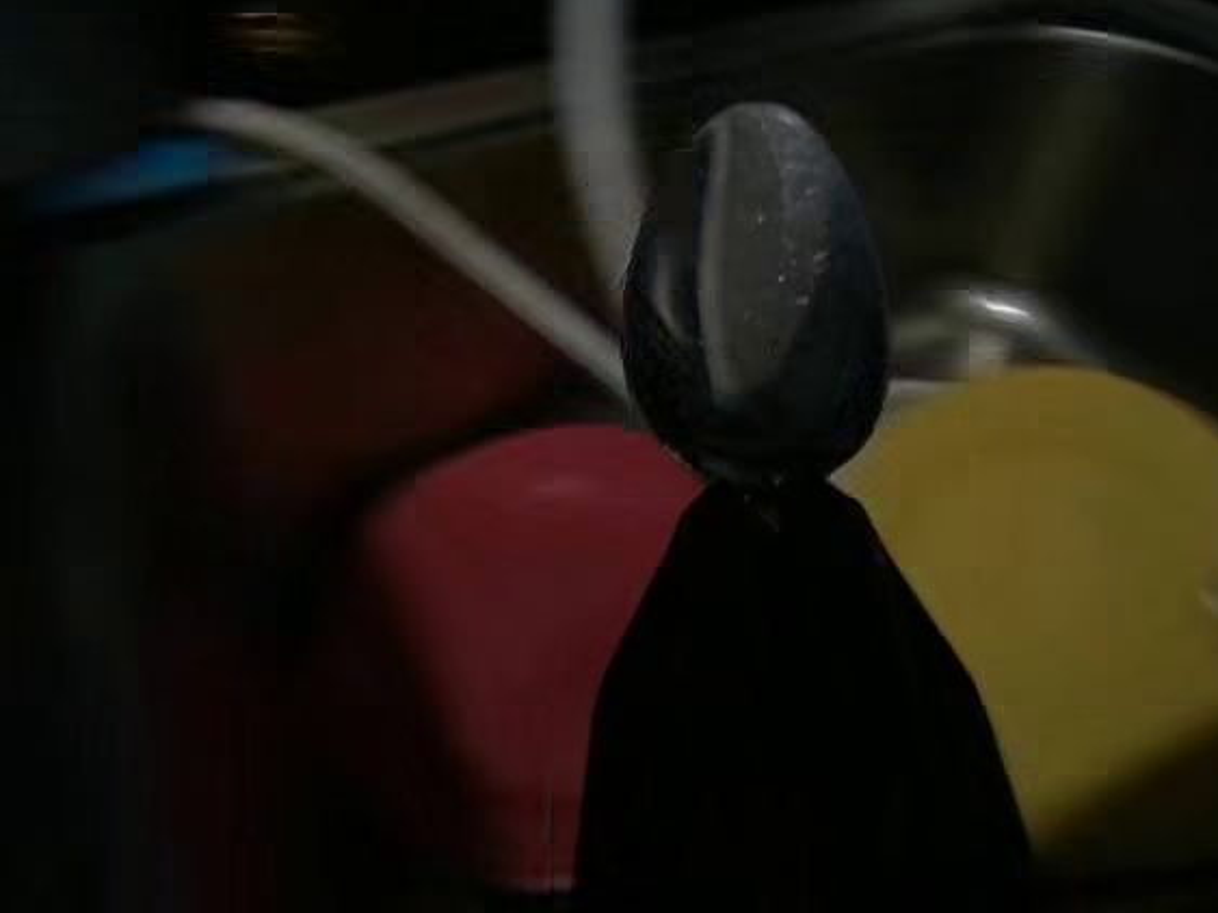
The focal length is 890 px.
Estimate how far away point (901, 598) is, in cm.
8.3
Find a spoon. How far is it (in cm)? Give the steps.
Position in the image: (753, 288)
Opposite edges: (755, 102), (755, 479)
Span in the image = 479 - 102 = 377 px
True span: about 4.5 cm
Distance from the camera = focal length * true span / span in the image = 890 * 4.5 / 377 = 10.6 cm
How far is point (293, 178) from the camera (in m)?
0.313
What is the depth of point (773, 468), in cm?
10.1
